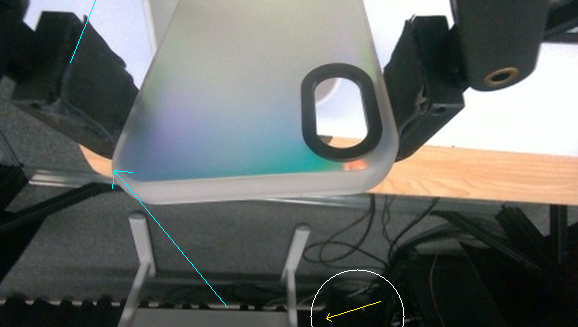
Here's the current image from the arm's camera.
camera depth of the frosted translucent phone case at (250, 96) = 8 centimetres
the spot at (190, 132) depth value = 7 centimetres
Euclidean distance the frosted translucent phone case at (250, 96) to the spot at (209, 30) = 3 centimetres
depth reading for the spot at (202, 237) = 143 centimetres
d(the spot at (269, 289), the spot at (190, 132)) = 187 centimetres
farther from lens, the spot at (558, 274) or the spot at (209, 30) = The spot at (558, 274)
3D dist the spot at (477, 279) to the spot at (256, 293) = 118 centimetres
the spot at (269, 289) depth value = 177 centimetres
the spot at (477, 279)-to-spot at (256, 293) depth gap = 52 centimetres
